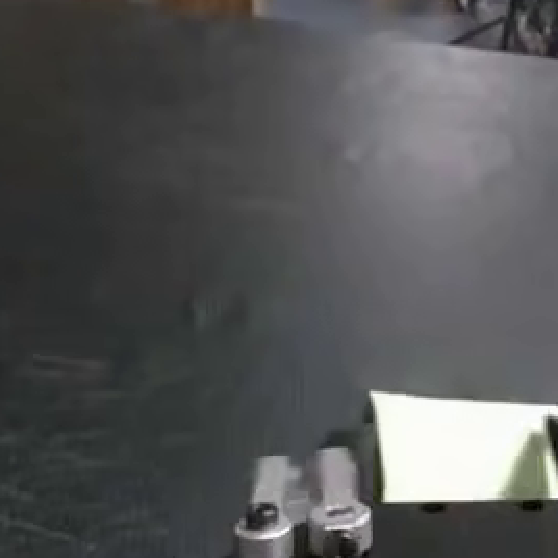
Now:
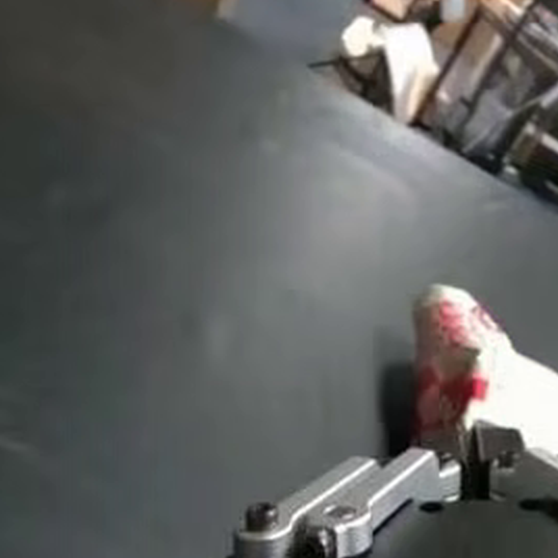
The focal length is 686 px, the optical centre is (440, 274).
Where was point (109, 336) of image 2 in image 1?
[292, 431]
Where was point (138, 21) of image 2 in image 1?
[194, 71]
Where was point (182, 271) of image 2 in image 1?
[326, 334]
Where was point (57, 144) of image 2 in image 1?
[181, 253]
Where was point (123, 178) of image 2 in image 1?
[245, 259]
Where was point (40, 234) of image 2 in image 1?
[204, 355]
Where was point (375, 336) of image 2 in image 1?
[513, 318]
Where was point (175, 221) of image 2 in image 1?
[303, 283]
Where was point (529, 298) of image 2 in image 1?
out of view
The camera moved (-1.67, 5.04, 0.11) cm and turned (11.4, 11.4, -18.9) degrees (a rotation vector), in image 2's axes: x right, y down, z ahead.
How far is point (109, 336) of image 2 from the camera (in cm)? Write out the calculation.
In image 1: (292, 431)
Lens distortion: small
Corrected for the turn = (292, 431) rotated by (-11.4, -11.4, 18.9) degrees = (53, 509)
Shift in y = 509 - 336 = 173 px
Pixels from centre = 509 - 274 = 235 px
Depth = (focal length * move down - pixels from centre * move ahead) / shift = (686 * 5.04 - 235 * 0.11) / 173 = (3457.44 - 25.85) / 173 = 3431.59 / 173 = 19.8 cm
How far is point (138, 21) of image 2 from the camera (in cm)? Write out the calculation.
In image 1: (194, 71)
Lens distortion: small
Corrected for the turn = (194, 71) rotated by (-11.4, -11.4, 18.9) degrees = (109, 108)
Shift in y = 108 - 21 = 87 px
Pixels from centre = 108 - 274 = -166 px
Depth = (focal length * move down - pixels from centre * move ahead) / shift = (686 * 5.04 - (-166) * 0.11) / 87 = (3457.44 - (-18.26)) / 87 = 3475.7 / 87 = 40.0 cm
